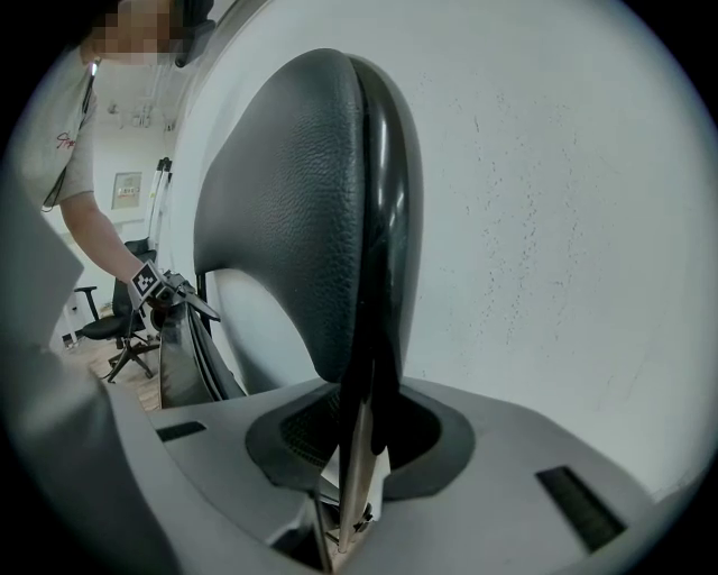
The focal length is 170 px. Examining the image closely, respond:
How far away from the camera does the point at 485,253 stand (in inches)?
3.01

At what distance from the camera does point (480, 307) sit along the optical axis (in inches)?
3.24

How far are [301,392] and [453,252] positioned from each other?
109 millimetres

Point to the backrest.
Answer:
(281,226)

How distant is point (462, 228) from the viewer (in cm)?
8.1

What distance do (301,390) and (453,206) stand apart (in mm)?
127

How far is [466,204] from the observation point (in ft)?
0.253

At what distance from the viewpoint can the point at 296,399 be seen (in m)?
0.066

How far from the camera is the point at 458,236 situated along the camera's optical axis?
0.271 ft

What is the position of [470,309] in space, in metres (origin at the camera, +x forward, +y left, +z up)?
(0.086, -0.062, -0.013)

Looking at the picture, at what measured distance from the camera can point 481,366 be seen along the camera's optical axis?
8.5 cm

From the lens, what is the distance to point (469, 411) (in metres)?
0.051

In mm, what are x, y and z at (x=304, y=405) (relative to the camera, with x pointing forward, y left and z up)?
(61, 23, -50)
